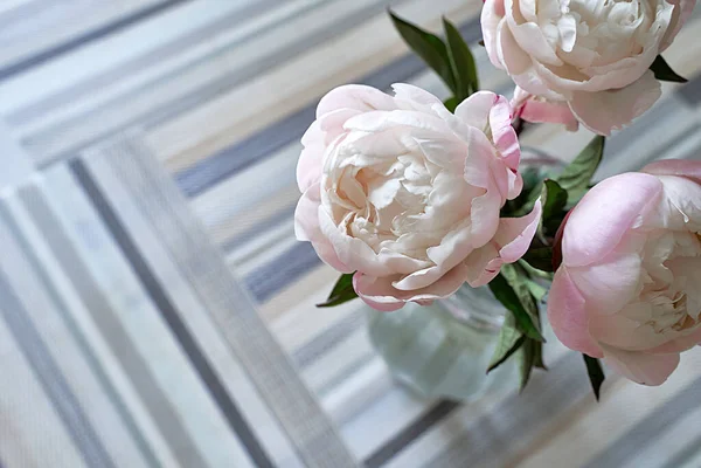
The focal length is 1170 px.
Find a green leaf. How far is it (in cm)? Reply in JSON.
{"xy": [460, 62], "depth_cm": 70.8}
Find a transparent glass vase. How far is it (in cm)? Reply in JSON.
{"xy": [445, 345], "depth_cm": 83.2}
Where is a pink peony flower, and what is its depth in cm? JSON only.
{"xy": [411, 192], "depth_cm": 55.8}
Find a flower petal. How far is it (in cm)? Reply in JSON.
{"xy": [398, 297], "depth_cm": 55.7}
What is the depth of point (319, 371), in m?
0.907
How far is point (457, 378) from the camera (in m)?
0.856
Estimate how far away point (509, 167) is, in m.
0.555
